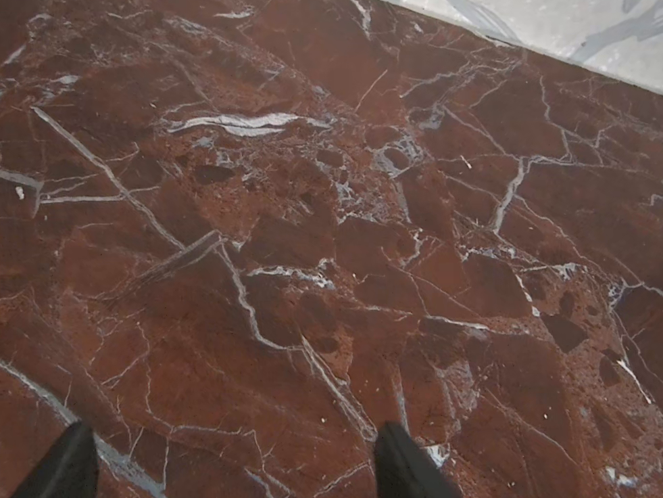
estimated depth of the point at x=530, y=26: 49.6 centimeters.
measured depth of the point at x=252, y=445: 24.7 centimeters.
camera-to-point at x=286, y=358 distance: 27.1 centimeters.
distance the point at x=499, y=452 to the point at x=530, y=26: 39.3 centimeters.
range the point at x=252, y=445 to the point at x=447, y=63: 34.3 centimeters.
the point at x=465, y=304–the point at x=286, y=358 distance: 12.8 centimeters.
